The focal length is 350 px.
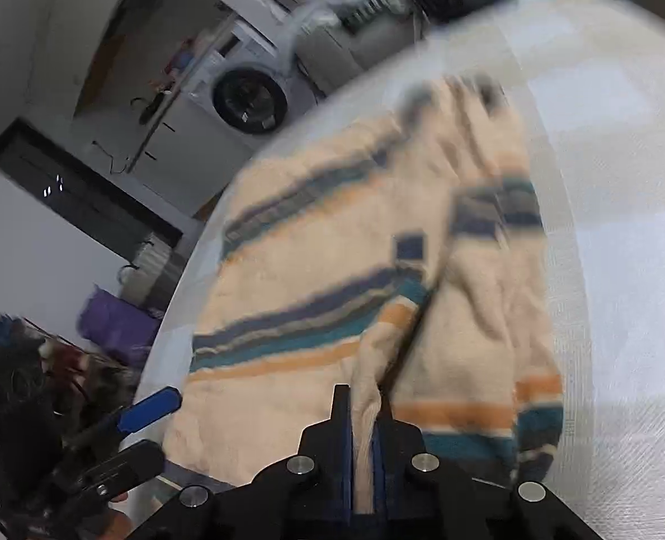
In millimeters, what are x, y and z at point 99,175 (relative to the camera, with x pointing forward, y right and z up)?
(2645, -2236, 970)

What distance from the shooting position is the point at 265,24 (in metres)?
1.605

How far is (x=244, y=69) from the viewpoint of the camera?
5.708ft

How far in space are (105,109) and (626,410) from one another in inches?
158.24

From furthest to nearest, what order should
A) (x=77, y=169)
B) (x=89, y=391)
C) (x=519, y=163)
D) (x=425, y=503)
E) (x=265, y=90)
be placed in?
(x=77, y=169) → (x=265, y=90) → (x=89, y=391) → (x=519, y=163) → (x=425, y=503)

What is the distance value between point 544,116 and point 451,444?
194 millimetres

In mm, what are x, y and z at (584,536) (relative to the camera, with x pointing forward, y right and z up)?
(38, 50, -52)

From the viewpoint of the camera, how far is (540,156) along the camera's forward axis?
0.156 m

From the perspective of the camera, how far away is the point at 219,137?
7.779 feet

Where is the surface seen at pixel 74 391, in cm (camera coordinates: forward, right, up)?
(134.6, -138.3, -58.0)

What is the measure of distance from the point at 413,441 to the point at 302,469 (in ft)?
0.103

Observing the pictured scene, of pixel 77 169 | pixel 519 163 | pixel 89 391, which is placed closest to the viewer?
pixel 519 163

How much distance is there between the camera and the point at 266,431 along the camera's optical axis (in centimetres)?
16.4

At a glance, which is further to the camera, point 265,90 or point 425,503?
point 265,90

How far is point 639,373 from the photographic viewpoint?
0.074m

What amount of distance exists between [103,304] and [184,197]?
1.749 m

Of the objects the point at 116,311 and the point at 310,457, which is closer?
the point at 310,457

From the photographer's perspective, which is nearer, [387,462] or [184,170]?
[387,462]

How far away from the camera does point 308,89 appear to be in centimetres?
186.8

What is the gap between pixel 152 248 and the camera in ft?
5.150

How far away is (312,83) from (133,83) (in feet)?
6.763

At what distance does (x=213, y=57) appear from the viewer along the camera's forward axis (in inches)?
69.50

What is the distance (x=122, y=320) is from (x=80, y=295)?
0.461 m
